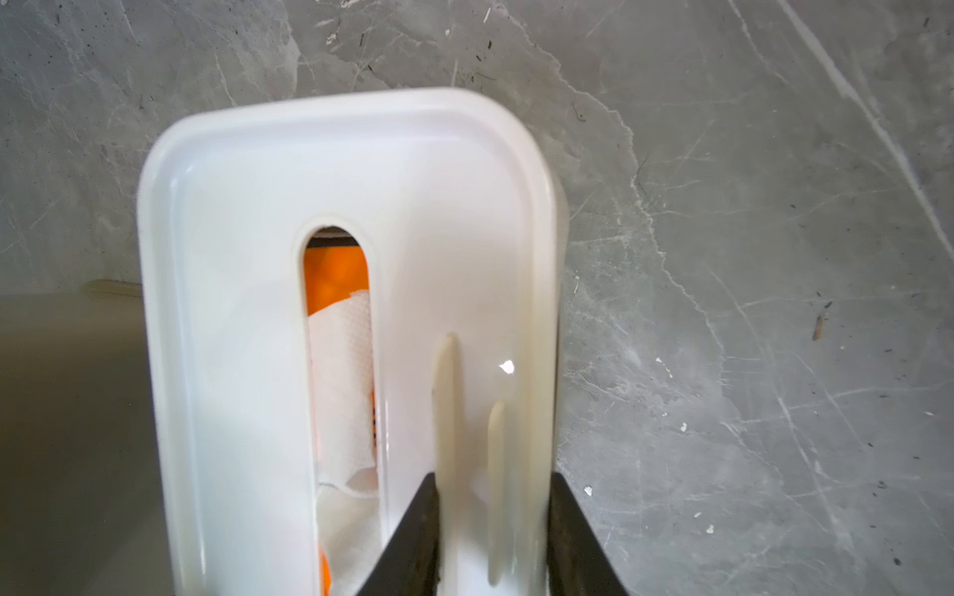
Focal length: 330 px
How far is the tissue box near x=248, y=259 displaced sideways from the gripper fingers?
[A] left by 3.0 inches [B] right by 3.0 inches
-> [A] left by 3.0 inches
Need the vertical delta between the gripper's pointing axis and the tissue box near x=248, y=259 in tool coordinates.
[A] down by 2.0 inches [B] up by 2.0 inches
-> [B] up by 2.0 inches
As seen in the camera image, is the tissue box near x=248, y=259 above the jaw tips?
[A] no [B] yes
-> [B] yes
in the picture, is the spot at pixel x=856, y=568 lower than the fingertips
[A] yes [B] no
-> [A] yes
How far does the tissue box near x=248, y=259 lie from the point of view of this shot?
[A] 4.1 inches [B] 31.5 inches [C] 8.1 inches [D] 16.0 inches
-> [A] 4.1 inches
